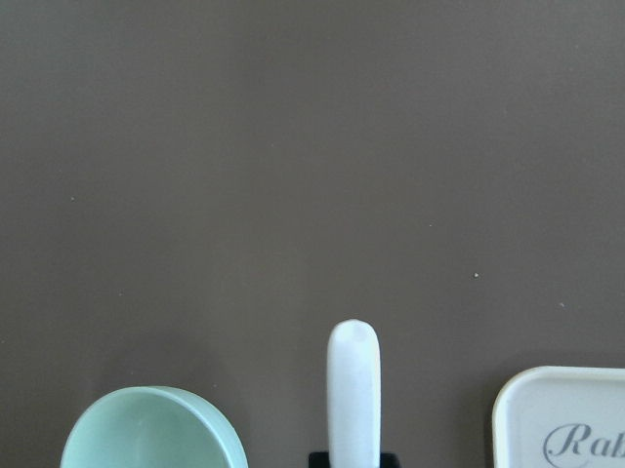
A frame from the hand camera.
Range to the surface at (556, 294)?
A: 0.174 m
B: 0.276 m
B
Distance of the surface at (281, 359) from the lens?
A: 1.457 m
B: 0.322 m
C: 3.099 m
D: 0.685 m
B
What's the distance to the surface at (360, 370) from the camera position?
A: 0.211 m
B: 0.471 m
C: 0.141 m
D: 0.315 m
C
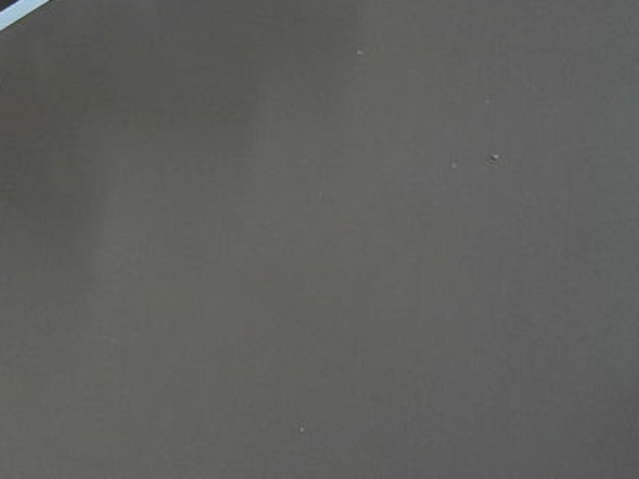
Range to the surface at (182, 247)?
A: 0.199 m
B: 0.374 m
B
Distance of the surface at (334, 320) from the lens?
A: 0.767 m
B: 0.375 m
B
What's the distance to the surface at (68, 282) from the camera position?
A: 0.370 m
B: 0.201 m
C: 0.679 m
A
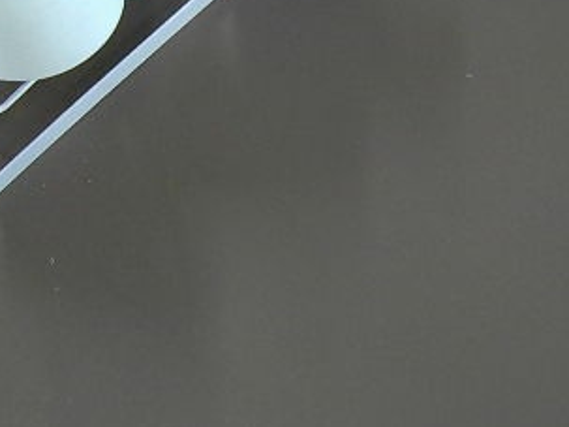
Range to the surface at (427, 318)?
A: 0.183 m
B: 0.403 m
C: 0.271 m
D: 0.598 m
B
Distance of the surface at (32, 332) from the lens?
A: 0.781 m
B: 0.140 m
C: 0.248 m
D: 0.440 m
D
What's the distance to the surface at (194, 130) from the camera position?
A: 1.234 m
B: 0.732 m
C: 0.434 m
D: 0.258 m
C
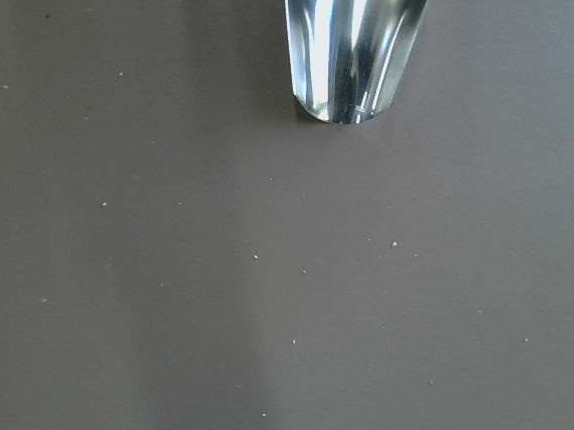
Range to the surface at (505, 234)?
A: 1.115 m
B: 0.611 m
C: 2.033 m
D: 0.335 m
D
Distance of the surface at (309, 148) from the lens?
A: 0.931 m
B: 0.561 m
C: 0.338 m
C
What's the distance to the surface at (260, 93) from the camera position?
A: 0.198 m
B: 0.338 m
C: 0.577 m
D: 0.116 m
B
